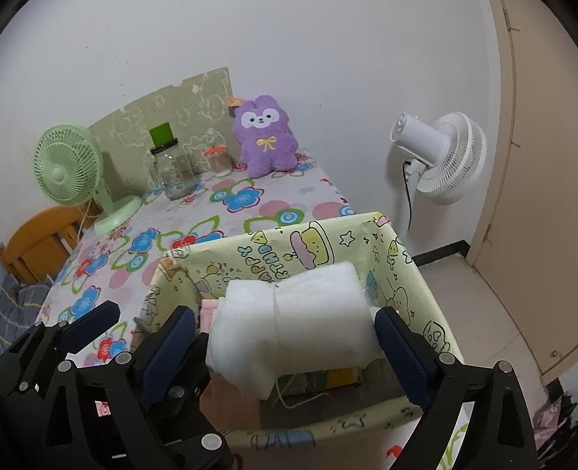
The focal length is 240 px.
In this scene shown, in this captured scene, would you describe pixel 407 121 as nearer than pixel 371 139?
Yes

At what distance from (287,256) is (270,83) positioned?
539 mm

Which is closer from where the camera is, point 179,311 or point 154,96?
point 179,311

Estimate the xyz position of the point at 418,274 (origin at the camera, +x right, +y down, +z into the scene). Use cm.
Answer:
(8.1, 2.4, 13.1)

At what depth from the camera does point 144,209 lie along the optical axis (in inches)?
20.94

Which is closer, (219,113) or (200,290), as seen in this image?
(200,290)

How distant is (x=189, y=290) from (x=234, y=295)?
0.326 ft

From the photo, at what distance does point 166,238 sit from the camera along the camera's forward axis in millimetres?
395

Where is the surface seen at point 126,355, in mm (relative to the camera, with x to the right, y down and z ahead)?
(-58, 42, 61)

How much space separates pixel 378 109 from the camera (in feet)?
1.999

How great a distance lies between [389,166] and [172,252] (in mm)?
748

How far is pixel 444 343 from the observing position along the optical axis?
0.308 feet

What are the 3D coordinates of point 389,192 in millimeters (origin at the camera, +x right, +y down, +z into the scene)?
(366, -158, 793)

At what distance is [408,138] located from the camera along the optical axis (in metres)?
0.511

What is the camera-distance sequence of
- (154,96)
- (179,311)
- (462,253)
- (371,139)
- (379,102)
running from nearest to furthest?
(179,311) → (154,96) → (379,102) → (371,139) → (462,253)

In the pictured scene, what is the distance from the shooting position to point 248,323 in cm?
10.8

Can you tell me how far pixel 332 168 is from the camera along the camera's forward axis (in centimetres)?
70.9

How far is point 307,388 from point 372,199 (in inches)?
29.79

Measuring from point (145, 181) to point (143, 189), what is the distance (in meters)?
0.028

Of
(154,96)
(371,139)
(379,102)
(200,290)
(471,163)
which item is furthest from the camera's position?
(371,139)

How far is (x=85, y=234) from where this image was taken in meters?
0.517

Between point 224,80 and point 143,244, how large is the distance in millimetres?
449

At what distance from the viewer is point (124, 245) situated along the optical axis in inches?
16.15
